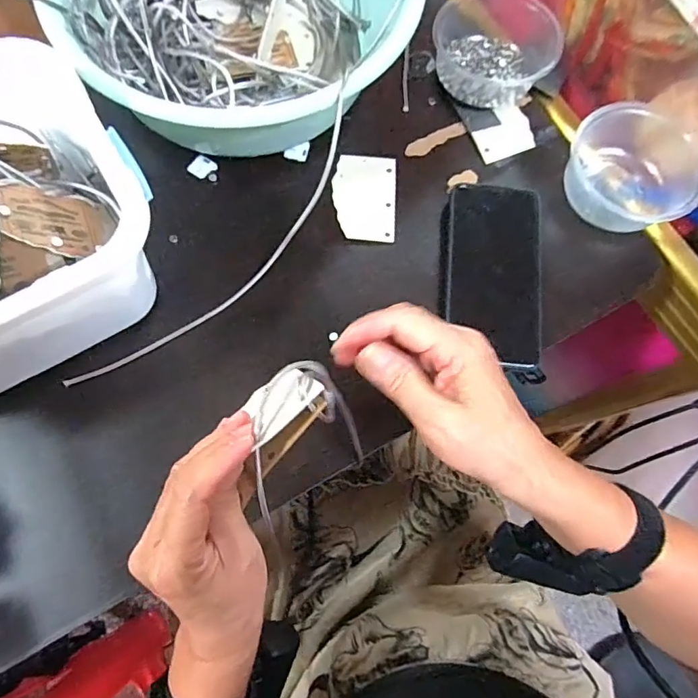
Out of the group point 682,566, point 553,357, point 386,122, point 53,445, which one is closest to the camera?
point 682,566

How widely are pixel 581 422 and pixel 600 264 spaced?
401mm

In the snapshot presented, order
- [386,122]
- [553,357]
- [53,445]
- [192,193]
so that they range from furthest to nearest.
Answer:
[553,357] > [386,122] > [192,193] > [53,445]

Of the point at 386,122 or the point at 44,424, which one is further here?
the point at 386,122

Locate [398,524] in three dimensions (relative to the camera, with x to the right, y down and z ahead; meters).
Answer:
(0.052, 0.199, 0.539)

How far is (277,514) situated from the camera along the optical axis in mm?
487

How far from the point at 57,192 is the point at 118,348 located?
12.3cm

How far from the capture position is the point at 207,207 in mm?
446

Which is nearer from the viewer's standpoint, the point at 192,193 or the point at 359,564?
the point at 192,193

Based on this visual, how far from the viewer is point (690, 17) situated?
1.392 feet

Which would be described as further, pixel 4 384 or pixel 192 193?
pixel 192 193

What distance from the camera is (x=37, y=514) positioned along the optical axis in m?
0.34

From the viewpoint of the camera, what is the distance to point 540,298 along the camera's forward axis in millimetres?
430

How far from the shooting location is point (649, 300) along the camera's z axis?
1.787 feet

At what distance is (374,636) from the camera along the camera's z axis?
417 mm

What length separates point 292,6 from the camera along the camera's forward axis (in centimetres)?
49.7

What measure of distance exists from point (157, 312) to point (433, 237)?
9.78 inches

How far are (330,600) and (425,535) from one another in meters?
0.12

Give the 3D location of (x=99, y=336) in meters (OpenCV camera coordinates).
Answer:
(-0.199, -0.008, 0.372)

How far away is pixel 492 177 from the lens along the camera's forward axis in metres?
0.48

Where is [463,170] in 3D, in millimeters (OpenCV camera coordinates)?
(102, -162, 486)

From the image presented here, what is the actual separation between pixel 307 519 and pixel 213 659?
25.8 centimetres

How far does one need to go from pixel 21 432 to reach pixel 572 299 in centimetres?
47.6
